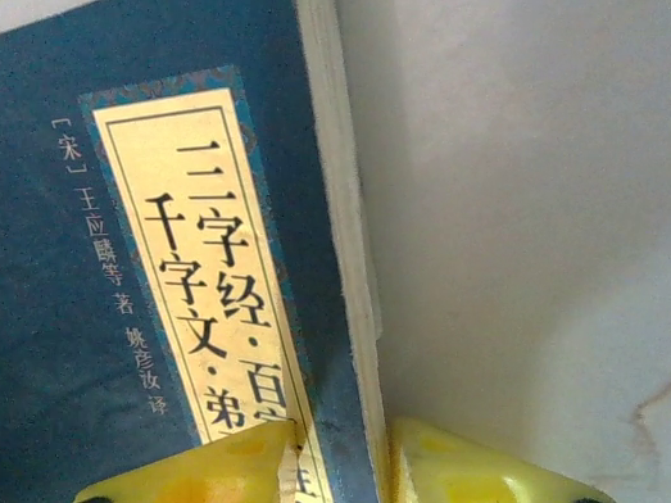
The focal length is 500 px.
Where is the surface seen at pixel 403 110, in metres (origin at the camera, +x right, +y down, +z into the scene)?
(0.009, -0.020, 0.071)

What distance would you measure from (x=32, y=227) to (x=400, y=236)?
0.238ft

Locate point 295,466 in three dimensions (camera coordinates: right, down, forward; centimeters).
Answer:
(-0.7, 3.8, 8.8)

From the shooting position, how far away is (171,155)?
0.080 meters

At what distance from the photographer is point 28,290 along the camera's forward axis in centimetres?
10.5

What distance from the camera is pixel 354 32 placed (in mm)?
69

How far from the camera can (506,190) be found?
0.069 metres

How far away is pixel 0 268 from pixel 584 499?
116 millimetres

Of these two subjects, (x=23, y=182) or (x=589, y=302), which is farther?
(x=23, y=182)

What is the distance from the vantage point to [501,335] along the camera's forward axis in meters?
0.078

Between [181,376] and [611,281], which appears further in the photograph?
[181,376]

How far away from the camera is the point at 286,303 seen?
81 mm

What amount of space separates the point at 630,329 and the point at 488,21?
1.78 inches

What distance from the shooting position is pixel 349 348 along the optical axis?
7.9 centimetres

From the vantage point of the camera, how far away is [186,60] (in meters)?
0.073

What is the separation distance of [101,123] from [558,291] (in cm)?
7.6

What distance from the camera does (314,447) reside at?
3.54 inches

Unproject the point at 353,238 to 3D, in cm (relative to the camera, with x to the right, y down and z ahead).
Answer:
(0.3, -0.2, 7.5)

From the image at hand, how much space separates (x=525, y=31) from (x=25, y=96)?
3.22 inches

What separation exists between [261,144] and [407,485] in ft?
0.173
